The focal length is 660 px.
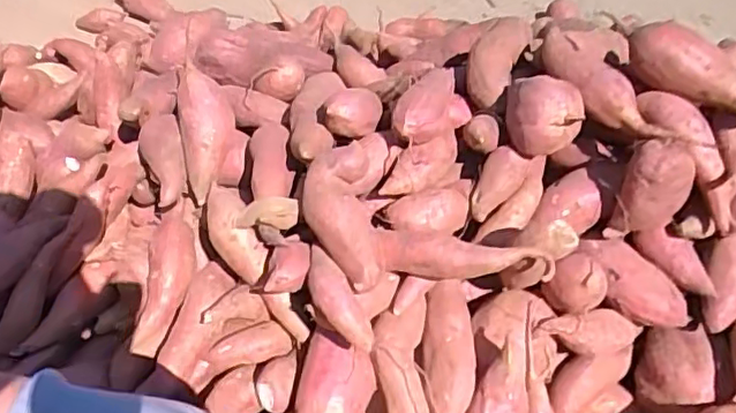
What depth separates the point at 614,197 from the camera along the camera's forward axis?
2.303 ft

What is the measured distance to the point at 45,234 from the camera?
74.1 centimetres

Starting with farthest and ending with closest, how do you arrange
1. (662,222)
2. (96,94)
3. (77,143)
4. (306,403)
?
(96,94) → (77,143) → (662,222) → (306,403)

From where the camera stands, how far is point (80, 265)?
30.30 inches

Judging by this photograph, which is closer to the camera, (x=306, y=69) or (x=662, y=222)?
(x=662, y=222)

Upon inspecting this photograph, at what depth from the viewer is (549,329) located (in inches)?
26.54

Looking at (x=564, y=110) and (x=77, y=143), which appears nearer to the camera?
(x=564, y=110)

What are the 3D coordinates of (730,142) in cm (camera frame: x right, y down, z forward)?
(34.3, -6.4, 66.9)

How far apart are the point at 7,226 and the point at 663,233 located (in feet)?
2.434

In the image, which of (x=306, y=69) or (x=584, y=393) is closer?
(x=584, y=393)

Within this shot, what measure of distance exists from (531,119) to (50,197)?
0.587 meters

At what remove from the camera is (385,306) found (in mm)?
676

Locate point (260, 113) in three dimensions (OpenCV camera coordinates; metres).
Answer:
(-0.140, -0.120, 0.830)

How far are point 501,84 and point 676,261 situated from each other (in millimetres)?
253

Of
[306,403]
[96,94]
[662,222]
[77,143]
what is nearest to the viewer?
[306,403]

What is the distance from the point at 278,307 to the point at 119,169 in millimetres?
328

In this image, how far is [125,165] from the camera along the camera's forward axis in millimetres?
864

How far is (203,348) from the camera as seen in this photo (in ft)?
2.275

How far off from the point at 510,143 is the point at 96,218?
479 millimetres

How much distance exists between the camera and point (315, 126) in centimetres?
73.0

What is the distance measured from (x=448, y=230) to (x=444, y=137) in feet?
0.328

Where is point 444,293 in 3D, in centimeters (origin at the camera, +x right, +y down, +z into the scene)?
(7.4, 8.6, 68.4)

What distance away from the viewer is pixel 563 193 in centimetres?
71.6
